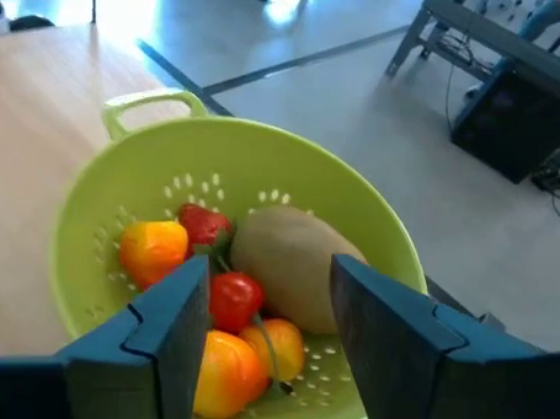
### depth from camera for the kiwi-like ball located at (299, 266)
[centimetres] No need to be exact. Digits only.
17

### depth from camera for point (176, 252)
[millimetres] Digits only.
178

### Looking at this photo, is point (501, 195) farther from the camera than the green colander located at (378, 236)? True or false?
True

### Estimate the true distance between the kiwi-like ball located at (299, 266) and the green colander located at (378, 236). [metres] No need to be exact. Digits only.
0.05

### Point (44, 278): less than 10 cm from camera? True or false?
False

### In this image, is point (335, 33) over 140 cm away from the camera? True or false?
True

